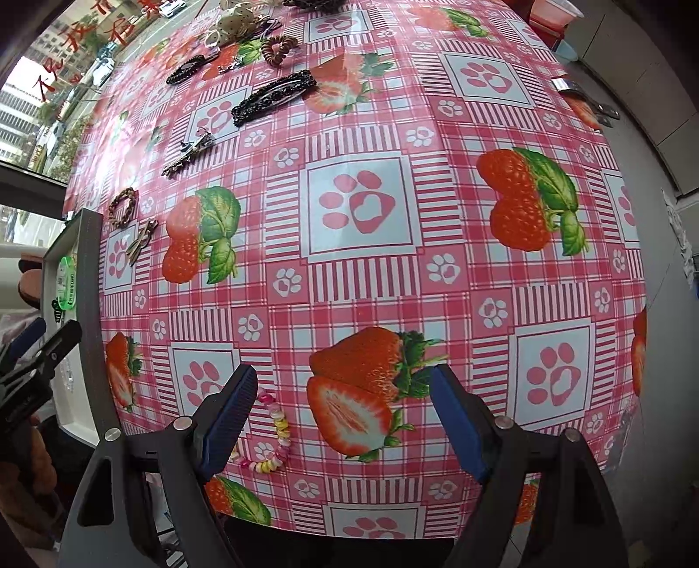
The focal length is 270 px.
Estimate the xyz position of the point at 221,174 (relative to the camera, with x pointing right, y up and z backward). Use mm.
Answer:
(-99, 101, -188)

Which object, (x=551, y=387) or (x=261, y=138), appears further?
(x=261, y=138)

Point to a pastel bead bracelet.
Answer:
(282, 432)

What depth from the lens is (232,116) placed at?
0.193 m

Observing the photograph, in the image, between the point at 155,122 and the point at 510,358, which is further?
the point at 155,122

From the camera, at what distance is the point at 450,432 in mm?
83

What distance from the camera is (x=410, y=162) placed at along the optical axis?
6.26 inches

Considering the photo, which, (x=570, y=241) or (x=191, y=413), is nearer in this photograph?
(x=570, y=241)

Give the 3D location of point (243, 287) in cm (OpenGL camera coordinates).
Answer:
(-6.8, 0.7, -17.7)

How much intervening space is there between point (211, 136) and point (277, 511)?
1.096 feet

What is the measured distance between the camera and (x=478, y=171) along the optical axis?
149 millimetres

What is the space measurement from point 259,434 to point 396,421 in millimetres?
98

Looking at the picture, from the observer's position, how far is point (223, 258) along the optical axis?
0.182 meters

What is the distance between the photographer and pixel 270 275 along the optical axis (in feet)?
0.570

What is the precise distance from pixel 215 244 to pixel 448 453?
22.1cm

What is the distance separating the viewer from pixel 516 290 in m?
0.142

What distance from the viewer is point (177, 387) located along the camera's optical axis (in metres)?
0.189

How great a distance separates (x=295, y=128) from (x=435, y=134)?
4.16 inches
